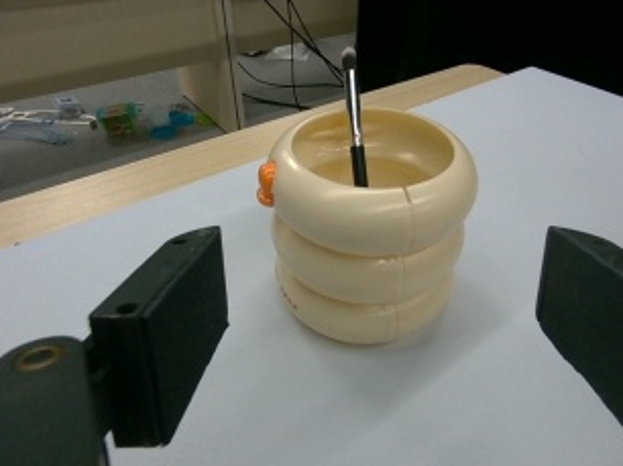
Teleop here, how wide is the cream ribbed holder so I can set the jaws? 103mm
